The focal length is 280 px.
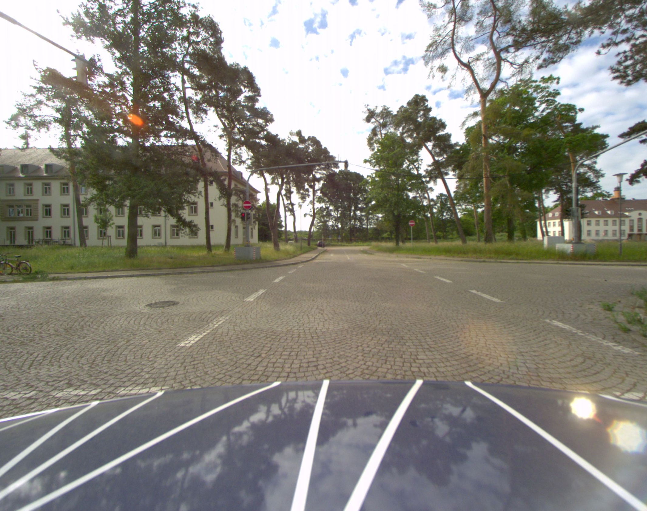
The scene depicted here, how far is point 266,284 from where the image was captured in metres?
10.3

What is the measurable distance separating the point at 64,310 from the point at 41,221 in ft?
176

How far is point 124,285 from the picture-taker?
1073 centimetres

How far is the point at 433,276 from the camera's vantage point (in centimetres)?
1187

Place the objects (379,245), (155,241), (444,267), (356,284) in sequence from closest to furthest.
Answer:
(356,284)
(444,267)
(379,245)
(155,241)

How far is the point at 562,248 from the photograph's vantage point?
703 inches

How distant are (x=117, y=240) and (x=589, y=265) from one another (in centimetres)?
5540

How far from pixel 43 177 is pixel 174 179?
45.0 m

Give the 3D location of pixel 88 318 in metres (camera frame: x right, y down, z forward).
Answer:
(-5.26, 1.41, 6.33)

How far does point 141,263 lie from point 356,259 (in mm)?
14813

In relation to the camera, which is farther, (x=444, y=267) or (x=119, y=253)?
(x=119, y=253)

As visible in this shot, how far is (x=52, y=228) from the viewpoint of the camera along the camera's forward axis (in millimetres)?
44166

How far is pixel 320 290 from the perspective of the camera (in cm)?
904

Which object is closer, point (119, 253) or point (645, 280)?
point (645, 280)

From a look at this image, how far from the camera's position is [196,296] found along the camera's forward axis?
27.8 ft

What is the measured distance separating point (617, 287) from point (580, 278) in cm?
207

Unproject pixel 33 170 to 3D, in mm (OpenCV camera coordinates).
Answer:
(-47300, -13885, 45044)

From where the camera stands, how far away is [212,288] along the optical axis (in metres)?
9.69

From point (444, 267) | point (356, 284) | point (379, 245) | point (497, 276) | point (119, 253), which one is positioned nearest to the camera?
point (356, 284)

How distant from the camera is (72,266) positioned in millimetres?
14475

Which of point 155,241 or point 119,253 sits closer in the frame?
point 119,253

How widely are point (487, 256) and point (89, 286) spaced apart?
2338cm

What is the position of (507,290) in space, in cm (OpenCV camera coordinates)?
(576, 107, 859)
